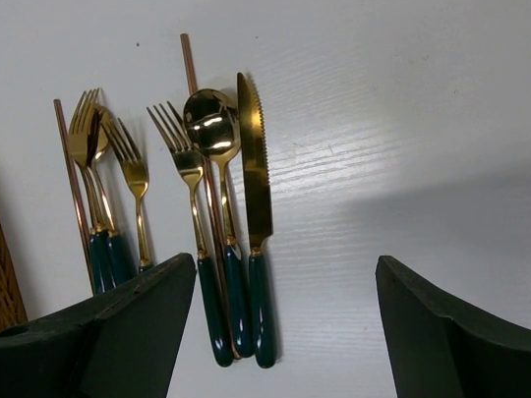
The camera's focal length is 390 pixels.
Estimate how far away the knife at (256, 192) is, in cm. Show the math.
Physical span ~ 18.8 cm
Edges: (250, 84), (268, 366)
Apparent span = sqrt((268 - 250)**2 + (366 - 84)**2) = 283 px
Depth = focal length * physical span / apparent span = 390 * 18.8 / 283 = 25.9 cm
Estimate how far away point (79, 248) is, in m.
0.331
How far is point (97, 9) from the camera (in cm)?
27.9
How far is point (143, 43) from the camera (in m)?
0.269
